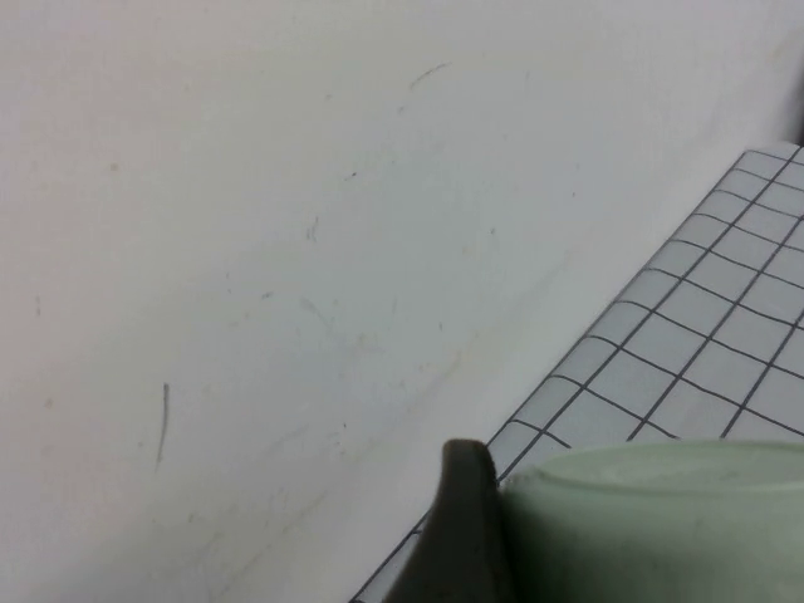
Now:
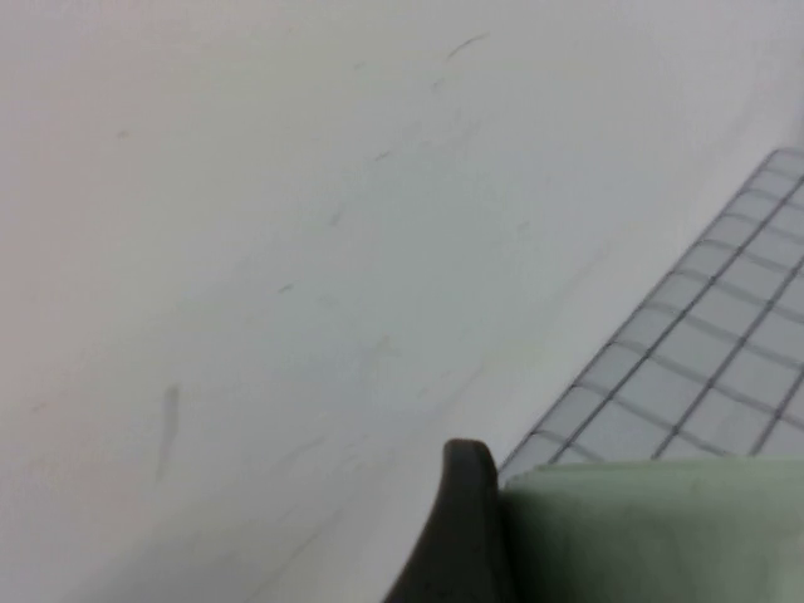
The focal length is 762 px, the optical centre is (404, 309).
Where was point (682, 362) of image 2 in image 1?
[653, 354]
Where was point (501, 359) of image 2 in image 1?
[481, 351]
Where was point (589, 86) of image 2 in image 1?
[565, 95]
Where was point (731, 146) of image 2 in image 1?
[702, 148]
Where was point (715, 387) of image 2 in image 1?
[683, 378]
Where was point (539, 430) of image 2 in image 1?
[517, 417]
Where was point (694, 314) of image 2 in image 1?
[664, 309]
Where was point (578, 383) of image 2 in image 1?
[554, 373]
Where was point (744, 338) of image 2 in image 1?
[712, 332]
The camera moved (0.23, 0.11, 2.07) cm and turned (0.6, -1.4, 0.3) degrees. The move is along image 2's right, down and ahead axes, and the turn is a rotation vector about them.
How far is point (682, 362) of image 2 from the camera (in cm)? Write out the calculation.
In image 1: (653, 354)
Lens distortion: small
With the camera's turn undone = (653, 354) rotated by (-0.6, 1.4, -0.3) degrees = (674, 361)
Shift in x = 674 − 682 = -8 px, too small to triangulate
Estimated depth ≈ 51.1 cm
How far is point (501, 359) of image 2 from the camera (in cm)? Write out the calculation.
In image 1: (481, 351)
Lens distortion: small
With the camera's turn undone = (481, 351) rotated by (-0.6, 1.4, -0.3) degrees = (500, 359)
Shift in x = 500 − 501 = -1 px, too small to triangulate
Estimated depth ≈ 36.7 cm
